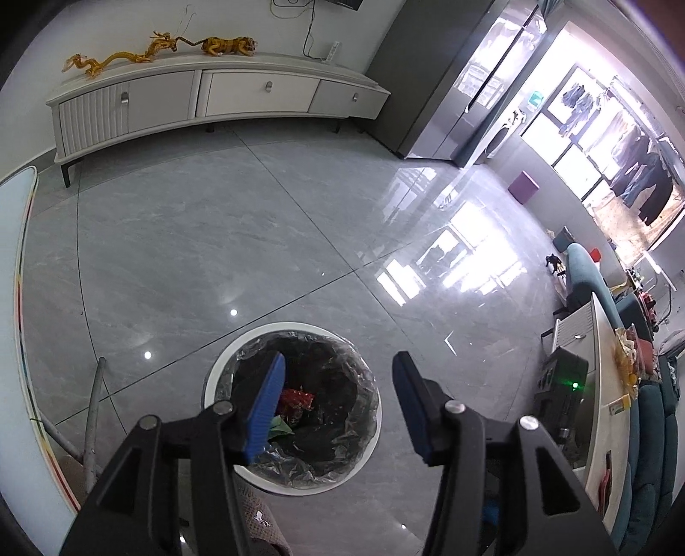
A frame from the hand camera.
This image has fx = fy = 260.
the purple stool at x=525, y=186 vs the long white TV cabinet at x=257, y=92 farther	purple stool
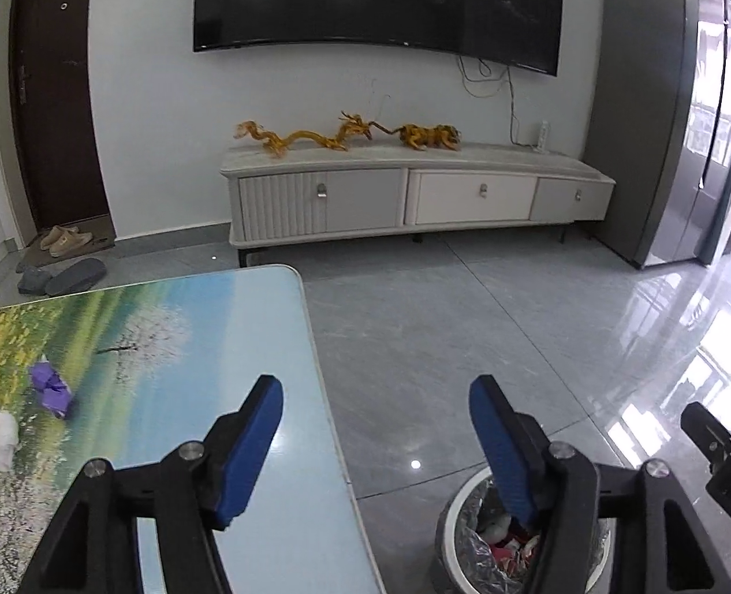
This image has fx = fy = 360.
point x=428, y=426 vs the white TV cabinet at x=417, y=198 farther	white TV cabinet at x=417, y=198
